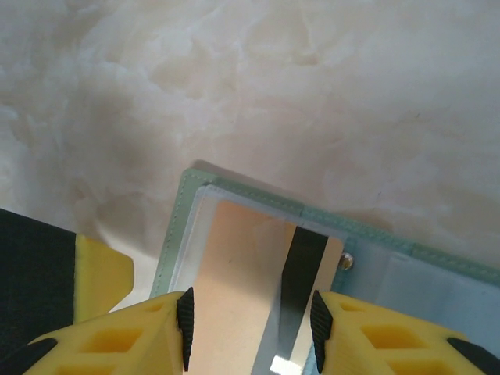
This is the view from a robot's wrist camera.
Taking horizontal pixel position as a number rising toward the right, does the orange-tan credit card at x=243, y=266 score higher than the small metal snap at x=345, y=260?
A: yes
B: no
B
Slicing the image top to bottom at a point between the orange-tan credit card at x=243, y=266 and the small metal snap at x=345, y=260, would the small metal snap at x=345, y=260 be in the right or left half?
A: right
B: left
A
